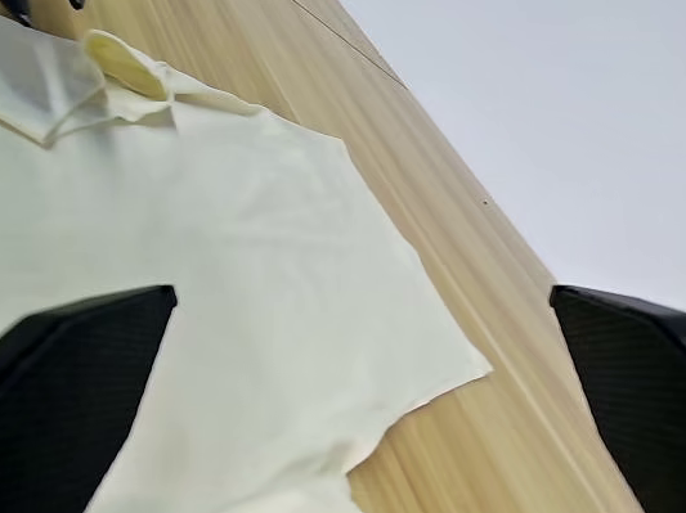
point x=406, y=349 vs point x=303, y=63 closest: point x=406, y=349
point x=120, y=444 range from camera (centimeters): 7.5
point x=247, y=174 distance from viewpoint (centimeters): 29.4
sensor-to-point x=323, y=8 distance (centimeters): 68.2
